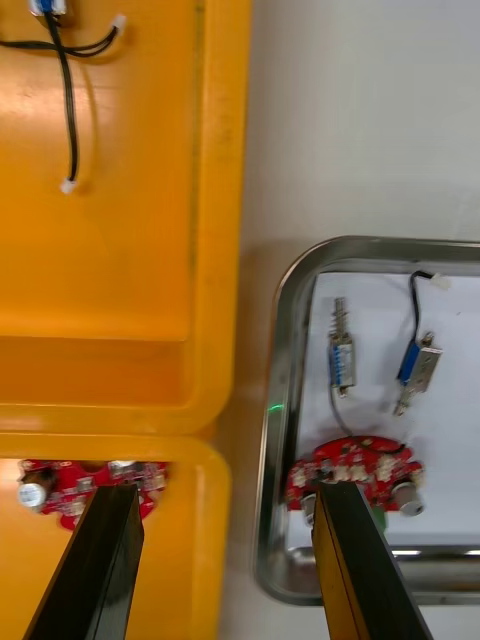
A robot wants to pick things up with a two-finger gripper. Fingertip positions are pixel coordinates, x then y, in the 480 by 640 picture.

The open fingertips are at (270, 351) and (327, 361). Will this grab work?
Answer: No

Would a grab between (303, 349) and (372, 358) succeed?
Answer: Yes

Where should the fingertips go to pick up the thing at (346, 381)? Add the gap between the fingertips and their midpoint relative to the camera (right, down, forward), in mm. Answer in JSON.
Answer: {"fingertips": [[309, 350], [367, 353]], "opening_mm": 37, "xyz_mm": [67, 26, 241]}

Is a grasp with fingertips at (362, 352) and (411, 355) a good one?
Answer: No

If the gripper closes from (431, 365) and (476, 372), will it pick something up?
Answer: No

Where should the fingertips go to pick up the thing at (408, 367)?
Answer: [[383, 363], [438, 370]]

